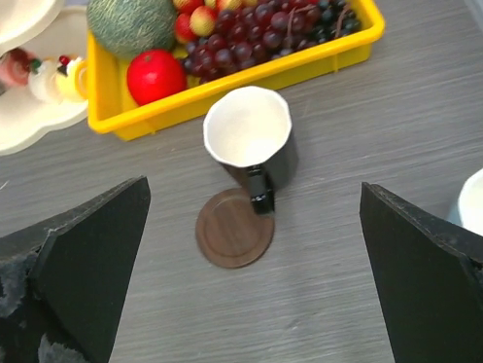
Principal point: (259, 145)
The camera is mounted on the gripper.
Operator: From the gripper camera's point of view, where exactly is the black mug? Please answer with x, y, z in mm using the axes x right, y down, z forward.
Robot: (-10, -19, 373)
